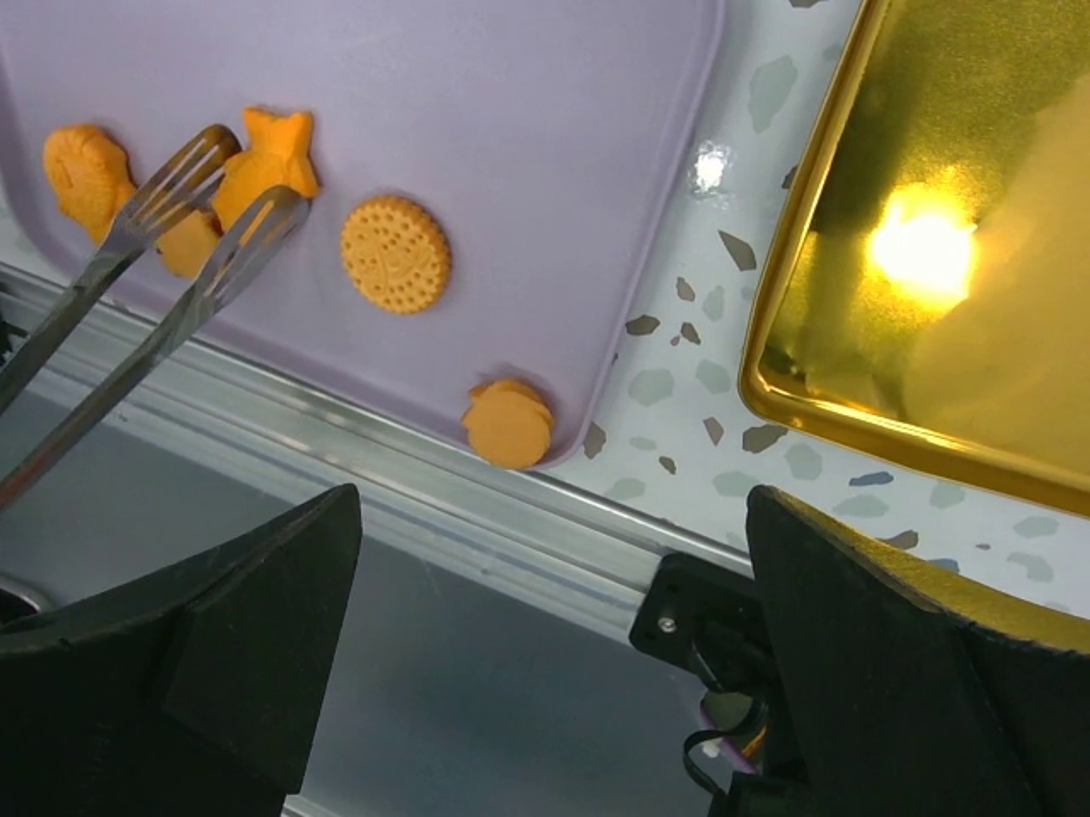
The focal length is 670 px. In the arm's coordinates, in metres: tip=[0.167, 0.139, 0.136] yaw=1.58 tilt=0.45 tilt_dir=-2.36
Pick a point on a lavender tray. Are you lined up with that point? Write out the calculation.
Lavender tray: pixel (532, 119)
Where the gripper would land: (667, 292)
Gap right in the image ≈ -0.051 m
Gap up in the image ≈ 0.059 m
Image right, in the arm's axes = (cos(yaw), sin(yaw)) = (cos(1.58), sin(1.58)) = (-0.009, 1.000)
Image up, in the arm's axes = (-sin(yaw), cos(yaw)) = (-1.000, -0.009)
Move = gap right × image right + gap up × image up = -0.051 × (-0.009, 1.000) + 0.059 × (-1.000, -0.009) = (-0.059, -0.052) m
Goal = tip + move = (0.167, 0.139) + (-0.059, -0.052) = (0.108, 0.087) m
Length of the move = √((-0.059)² + (-0.052)²) = 0.079 m
Lined up (within 0.02 m)? 0.079 ≥ 0.02, so no
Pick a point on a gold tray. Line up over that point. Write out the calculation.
Gold tray: pixel (922, 324)
Where the gripper would land: (667, 292)
Gap right in the image ≈ 0.089 m
Gap up in the image ≈ 0.000 m
Image right, in the arm's axes = (cos(yaw), sin(yaw)) = (cos(1.58), sin(1.58)) = (-0.009, 1.000)
Image up, in the arm's axes = (-sin(yaw), cos(yaw)) = (-1.000, -0.009)
Move = gap right × image right + gap up × image up = 0.089 × (-0.009, 1.000) + 0.000 × (-1.000, -0.009) = (-0.001, 0.089) m
Goal = tip + move = (0.167, 0.139) + (-0.001, 0.089) = (0.166, 0.228) m
Length of the move = √((-0.001)² + 0.089²) = 0.089 m
Lined up before the move (within 0.02 m)? 0.089 ≥ 0.02, so no
